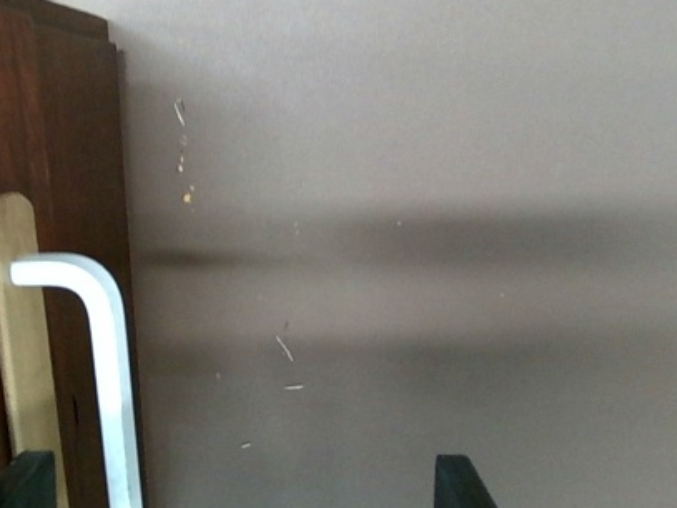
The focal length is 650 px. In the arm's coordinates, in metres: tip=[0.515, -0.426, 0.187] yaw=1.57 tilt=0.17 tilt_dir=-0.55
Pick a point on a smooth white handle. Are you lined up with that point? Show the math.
Smooth white handle: pixel (74, 272)
Spot straight below the gripper: (300, 256)
Gap right in the picture ≈ -0.058 m
Gap up in the picture ≈ 0.040 m (as if seen from straight overhead; perspective puts the point's pixel below the landing spot)
Picture right, in the arm's axes = (cos(yaw), sin(yaw)) = (cos(1.57), sin(1.57)) = (0.001, 1.000)
Picture up, in the arm's axes = (-sin(yaw), cos(yaw)) = (-1.000, 0.001)
Move = gap right × picture right + gap up × picture up = -0.058 × (0.001, 1.000) + 0.040 × (-1.000, 0.001) = (-0.040, -0.058) m
New position = tip + move = (0.515, -0.426) + (-0.040, -0.058) = (0.475, -0.484) m
Length of the move = √((-0.040)² + (-0.058)²) = 0.070 m
Lined up (within 0.02 m)? 0.070 ≥ 0.02, so no
